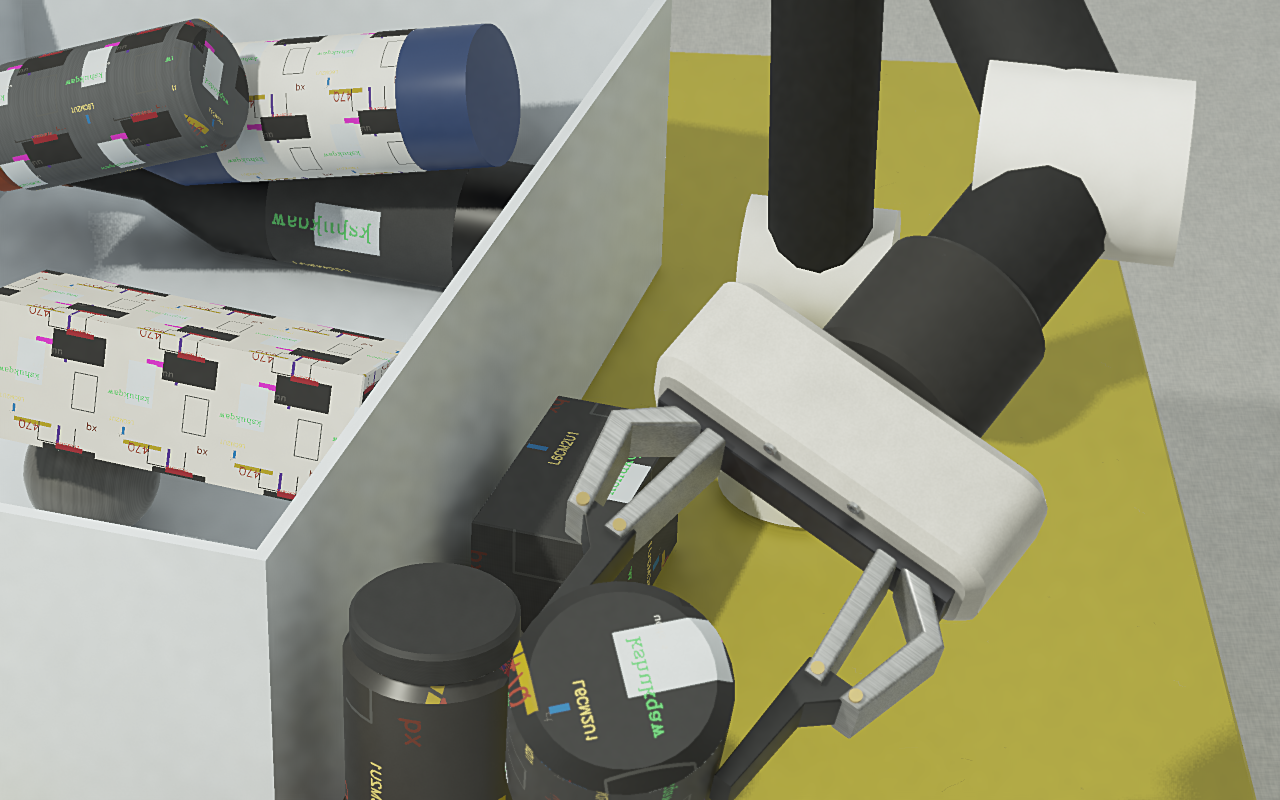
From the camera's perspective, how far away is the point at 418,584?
116.0 cm

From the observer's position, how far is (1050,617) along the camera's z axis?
1400 mm

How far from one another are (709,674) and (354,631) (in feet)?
0.907

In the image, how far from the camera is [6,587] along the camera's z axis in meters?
1.153

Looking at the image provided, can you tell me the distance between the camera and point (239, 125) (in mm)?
1531

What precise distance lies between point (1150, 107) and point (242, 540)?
1.917ft

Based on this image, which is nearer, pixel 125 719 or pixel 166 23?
pixel 125 719

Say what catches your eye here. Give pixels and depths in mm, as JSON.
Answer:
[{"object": "bottle", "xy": [369, 107], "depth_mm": 1532}]

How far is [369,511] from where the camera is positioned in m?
1.229

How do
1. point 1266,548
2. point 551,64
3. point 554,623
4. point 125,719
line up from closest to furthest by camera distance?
point 554,623 < point 125,719 < point 551,64 < point 1266,548

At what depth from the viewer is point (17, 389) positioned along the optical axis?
1330 mm

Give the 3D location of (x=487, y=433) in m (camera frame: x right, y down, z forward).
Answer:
(-0.073, 0.016, 1.390)

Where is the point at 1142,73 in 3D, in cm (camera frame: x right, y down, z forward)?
(61.6, -40.0, 357.8)

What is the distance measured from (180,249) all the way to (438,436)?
0.430m

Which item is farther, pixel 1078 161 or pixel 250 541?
pixel 250 541

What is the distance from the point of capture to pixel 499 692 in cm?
113.6

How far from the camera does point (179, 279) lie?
165.7 cm

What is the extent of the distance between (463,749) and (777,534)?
352mm
